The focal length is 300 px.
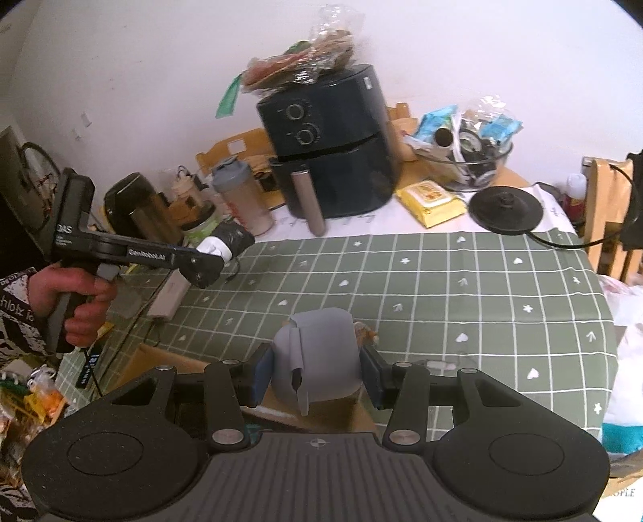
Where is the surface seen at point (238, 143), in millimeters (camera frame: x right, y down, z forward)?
(-290, -500, 1001)

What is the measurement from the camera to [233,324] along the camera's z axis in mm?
521

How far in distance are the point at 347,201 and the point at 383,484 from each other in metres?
0.59

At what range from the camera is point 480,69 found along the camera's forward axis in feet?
1.83

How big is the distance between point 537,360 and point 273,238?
56.6cm

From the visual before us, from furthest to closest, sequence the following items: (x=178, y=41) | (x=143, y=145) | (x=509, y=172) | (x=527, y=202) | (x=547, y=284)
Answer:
(x=143, y=145)
(x=178, y=41)
(x=509, y=172)
(x=527, y=202)
(x=547, y=284)

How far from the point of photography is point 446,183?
565 mm

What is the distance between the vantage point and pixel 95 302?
0.815 ft

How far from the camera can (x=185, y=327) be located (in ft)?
1.83

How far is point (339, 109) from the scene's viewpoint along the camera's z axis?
49.2 cm

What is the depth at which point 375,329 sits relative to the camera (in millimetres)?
416

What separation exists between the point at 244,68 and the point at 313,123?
1.735 feet

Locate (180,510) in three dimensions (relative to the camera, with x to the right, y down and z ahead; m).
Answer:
(-0.023, 0.038, 0.035)

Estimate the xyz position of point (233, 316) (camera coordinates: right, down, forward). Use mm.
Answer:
(-154, 67, 534)

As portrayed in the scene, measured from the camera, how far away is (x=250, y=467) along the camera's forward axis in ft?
0.16

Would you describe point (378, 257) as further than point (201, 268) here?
Yes

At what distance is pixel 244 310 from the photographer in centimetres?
53.3

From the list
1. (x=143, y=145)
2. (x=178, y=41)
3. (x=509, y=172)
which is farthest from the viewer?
(x=143, y=145)

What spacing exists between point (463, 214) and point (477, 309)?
0.23 meters

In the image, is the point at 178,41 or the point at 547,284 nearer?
the point at 547,284

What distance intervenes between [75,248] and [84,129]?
1.72 metres

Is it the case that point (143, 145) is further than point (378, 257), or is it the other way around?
point (143, 145)

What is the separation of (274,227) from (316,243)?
15.0cm
